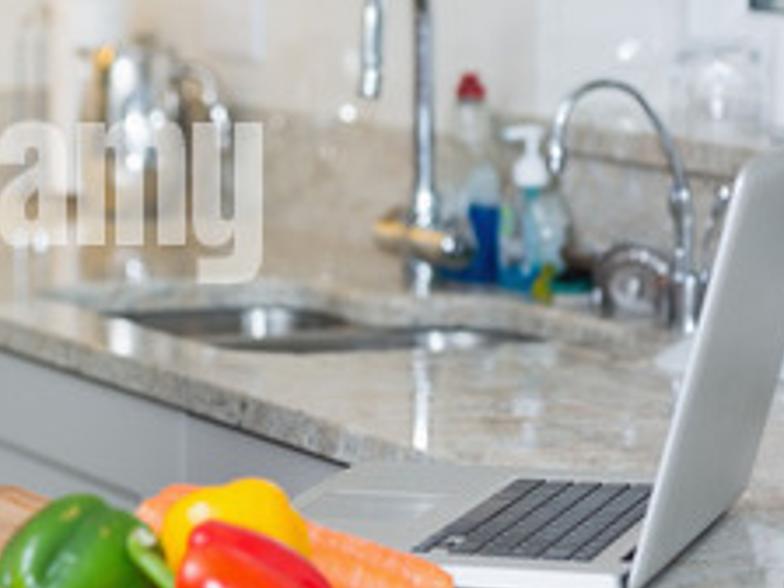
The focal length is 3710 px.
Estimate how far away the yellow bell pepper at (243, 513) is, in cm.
189.6
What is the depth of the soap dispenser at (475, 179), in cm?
334.1
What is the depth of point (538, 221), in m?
3.251
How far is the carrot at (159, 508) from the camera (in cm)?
195.1
